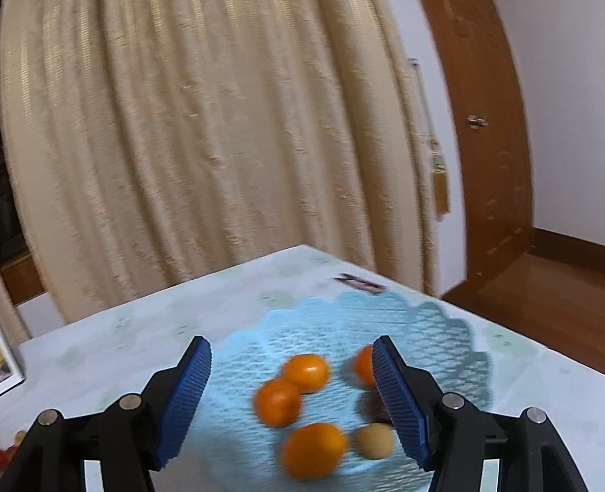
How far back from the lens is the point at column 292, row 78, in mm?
731 mm.
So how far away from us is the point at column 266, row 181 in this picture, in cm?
84 cm.
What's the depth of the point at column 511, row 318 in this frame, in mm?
1272 mm.
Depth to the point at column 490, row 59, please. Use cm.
133 cm.
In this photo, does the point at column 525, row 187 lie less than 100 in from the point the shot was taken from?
Yes.
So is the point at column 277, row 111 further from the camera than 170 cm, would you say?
No.
